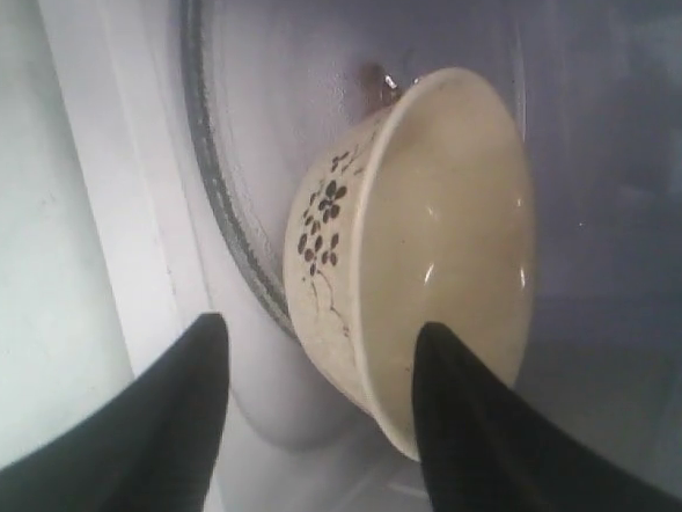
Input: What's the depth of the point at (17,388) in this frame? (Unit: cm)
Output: 17.5 cm.
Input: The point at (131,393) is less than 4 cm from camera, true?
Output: no
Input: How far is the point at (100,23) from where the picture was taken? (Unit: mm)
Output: 169 mm from the camera.
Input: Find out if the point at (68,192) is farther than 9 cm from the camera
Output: yes
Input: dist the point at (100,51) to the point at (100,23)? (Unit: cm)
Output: 0.8 cm
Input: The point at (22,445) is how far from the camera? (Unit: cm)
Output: About 17.5 cm from the camera.
